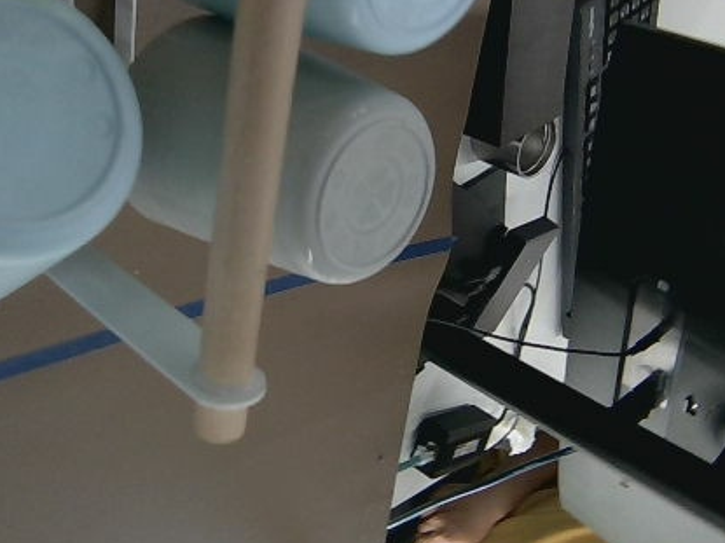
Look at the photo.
Need to know how much deeper the surface at (582, 128) is than the surface at (280, 369). [cm]
31.9 cm
Give me the depth of the surface at (74, 103). [cm]
15.3 cm
How much deeper does the surface at (669, 119) sit in the image than the surface at (299, 201) in cm?
33.0 cm
Along the optical axis, what's the offset from the surface at (238, 379) to the surface at (180, 522) in cm?
29.2 cm
Straight-line distance, the surface at (74, 103) to the surface at (180, 522) in cm?
38.3 cm
